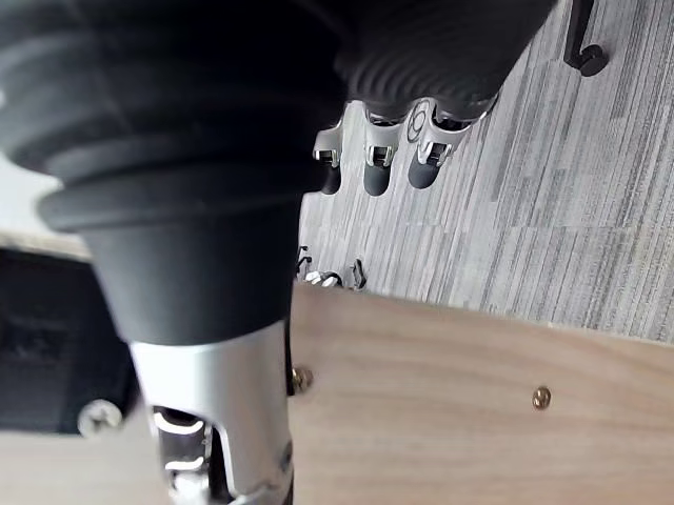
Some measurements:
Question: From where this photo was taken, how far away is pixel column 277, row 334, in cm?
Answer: 6.6 cm

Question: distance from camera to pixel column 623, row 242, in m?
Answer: 0.636 m

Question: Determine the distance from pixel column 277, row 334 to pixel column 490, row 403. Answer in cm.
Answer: 14.2 cm

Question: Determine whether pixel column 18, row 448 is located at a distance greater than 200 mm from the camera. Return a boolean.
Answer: False

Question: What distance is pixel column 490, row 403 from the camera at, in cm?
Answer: 15.9 cm

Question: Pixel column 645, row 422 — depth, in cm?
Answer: 19.0 cm

